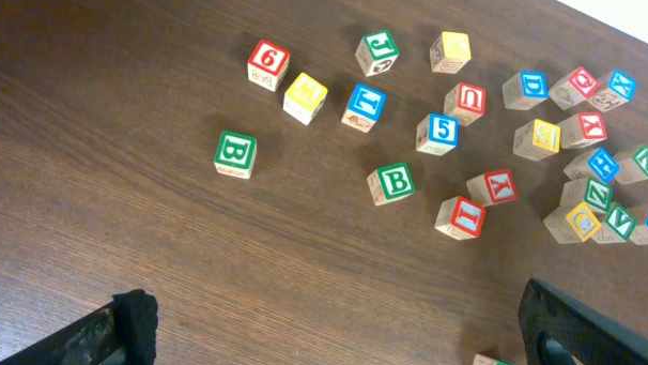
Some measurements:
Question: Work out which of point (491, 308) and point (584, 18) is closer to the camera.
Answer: Point (491, 308)

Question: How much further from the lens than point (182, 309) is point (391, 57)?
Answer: 6.1 centimeters

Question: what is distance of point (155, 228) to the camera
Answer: 30.1 centimeters

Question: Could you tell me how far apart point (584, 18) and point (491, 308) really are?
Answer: 40.4 centimeters

